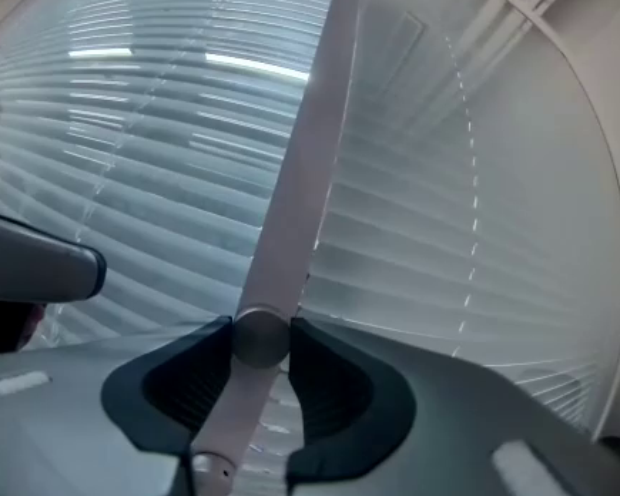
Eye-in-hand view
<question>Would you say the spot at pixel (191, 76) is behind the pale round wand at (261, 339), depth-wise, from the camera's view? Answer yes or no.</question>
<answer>Yes</answer>
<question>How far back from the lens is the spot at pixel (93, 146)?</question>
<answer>0.124 m or so.</answer>
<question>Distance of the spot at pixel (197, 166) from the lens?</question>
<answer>It's roughly 0.148 m from the lens.</answer>
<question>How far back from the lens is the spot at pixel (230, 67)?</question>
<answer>0.160 m.</answer>
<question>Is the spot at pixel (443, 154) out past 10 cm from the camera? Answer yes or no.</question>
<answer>Yes</answer>
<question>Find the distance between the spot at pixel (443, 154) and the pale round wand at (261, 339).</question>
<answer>Approximately 0.226 m.</answer>
